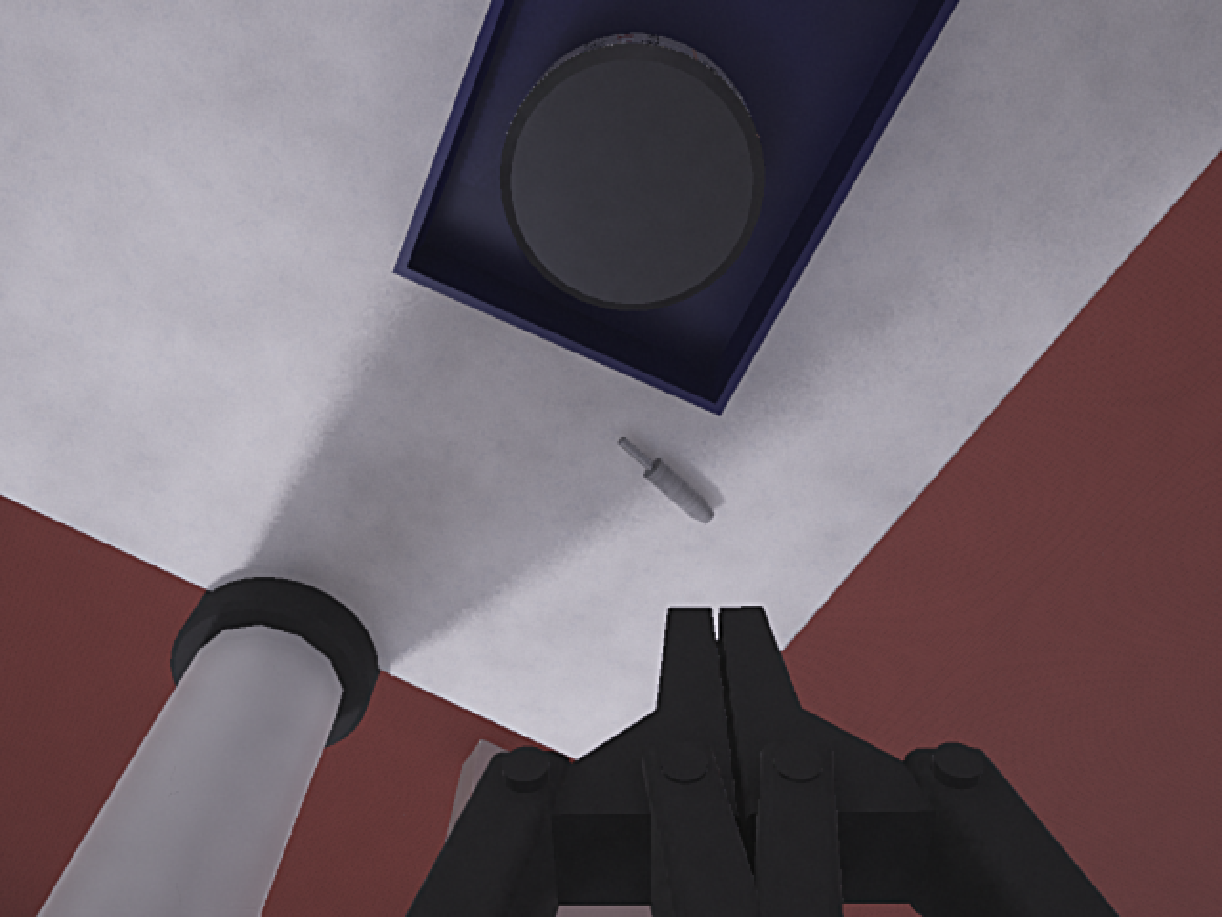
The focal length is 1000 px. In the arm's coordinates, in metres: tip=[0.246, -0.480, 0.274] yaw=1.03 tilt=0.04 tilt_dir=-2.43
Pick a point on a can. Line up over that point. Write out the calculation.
Can: at (632, 172)
Going straight down, the gripper lands at: (681, 195)
Offset right in the picture ≈ -0.016 m
Offset up in the picture ≈ 0.007 m
Picture right, in the arm's axes = (cos(yaw), sin(yaw)) = (cos(1.03), sin(1.03)) = (0.515, 0.857)
Picture up, in the arm's axes = (-sin(yaw), cos(yaw)) = (-0.857, 0.515)
Move = offset right × picture right + offset up × picture up = -0.016 × (0.515, 0.857) + 0.007 × (-0.857, 0.515) = (-0.014, -0.010) m
New position = tip + move = (0.246, -0.480) + (-0.014, -0.010) = (0.232, -0.490) m
Length of the move = √((-0.014)² + (-0.010)²) = 0.017 m
Already lined up (within 0.02 m)? 0.017 < 0.02, so yes
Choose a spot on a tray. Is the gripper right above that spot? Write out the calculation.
Tray: at (806, 127)
Going straight down, the gripper lands at: (681, 195)
Offset right in the picture ≈ 0.042 m
Offset up in the picture ≈ 0.014 m
Picture right, in the arm's axes = (cos(yaw), sin(yaw)) = (cos(1.03), sin(1.03)) = (0.515, 0.857)
Picture up, in the arm's axes = (-sin(yaw), cos(yaw)) = (-0.857, 0.515)
Move = offset right × picture right + offset up × picture up = 0.042 × (0.515, 0.857) + 0.014 × (-0.857, 0.515) = (0.010, 0.043) m
New position = tip + move = (0.246, -0.480) + (0.010, 0.043) = (0.256, -0.437) m
Length of the move = √(0.010² + 0.043²) = 0.044 m
Lined up (within 0.02 m)? 0.044 ≥ 0.02, so no
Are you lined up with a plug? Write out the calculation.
Plug: at (671, 484)
Going straight down, the gripper lands at: (681, 195)
Offset right in the picture ≈ -0.002 m
Offset up in the picture ≈ -0.123 m
Picture right, in the arm's axes = (cos(yaw), sin(yaw)) = (cos(1.03), sin(1.03)) = (0.515, 0.857)
Picture up, in the arm's axes = (-sin(yaw), cos(yaw)) = (-0.857, 0.515)
Move = offset right × picture right + offset up × picture up = -0.002 × (0.515, 0.857) + (-0.123) × (-0.857, 0.515) = (0.104, -0.065) m
New position = tip + move = (0.246, -0.480) + (0.104, -0.065) = (0.350, -0.545) m
Length of the move = √(0.104² + (-0.065)²) = 0.123 m
Lined up (within 0.02 m)? 0.123 ≥ 0.02, so no
